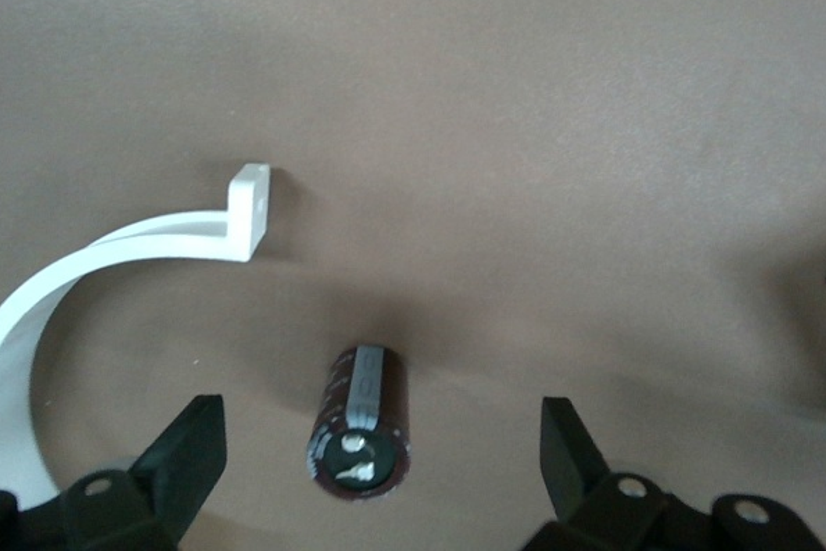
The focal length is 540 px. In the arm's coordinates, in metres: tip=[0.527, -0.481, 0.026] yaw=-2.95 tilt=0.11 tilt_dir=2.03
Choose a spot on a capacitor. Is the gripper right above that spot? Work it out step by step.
Capacitor: at (361, 422)
Spot straight below the gripper: (382, 427)
Gap right in the picture ≈ -0.005 m
Gap up in the picture ≈ 0.010 m
Picture right, in the arm's axes = (cos(yaw), sin(yaw)) = (cos(-2.95), sin(-2.95)) = (-0.982, -0.190)
Picture up, in the arm's axes = (-sin(yaw), cos(yaw)) = (0.190, -0.982)
Move = gap right * picture right + gap up * picture up = -0.005 * (-0.982, -0.190) + 0.010 * (0.190, -0.982) = (0.007, -0.009) m
New position = tip + move = (0.527, -0.481) + (0.007, -0.009) = (0.534, -0.490) m
Distance to move = sqrt(0.007^2 + (-0.009)^2) = 0.011 m
Lined up (within 0.02 m)? 0.011 < 0.02, so yes
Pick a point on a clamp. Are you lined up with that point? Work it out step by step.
Clamp: at (96, 256)
Spot straight below the gripper: (382, 427)
Gap right in the picture ≈ -0.084 m
Gap up in the picture ≈ 0.054 m
Picture right, in the arm's axes = (cos(yaw), sin(yaw)) = (cos(-2.95), sin(-2.95)) = (-0.982, -0.190)
Picture up, in the arm's axes = (-sin(yaw), cos(yaw)) = (0.190, -0.982)
Move = gap right * picture right + gap up * picture up = -0.084 * (-0.982, -0.190) + 0.054 * (0.190, -0.982) = (0.093, -0.037) m
New position = tip + move = (0.527, -0.481) + (0.093, -0.037) = (0.620, -0.518) m
Distance to move = sqrt(0.093^2 + (-0.037)^2) = 0.100 m
Lined up (within 0.02 m)? 0.100 >= 0.02, so no
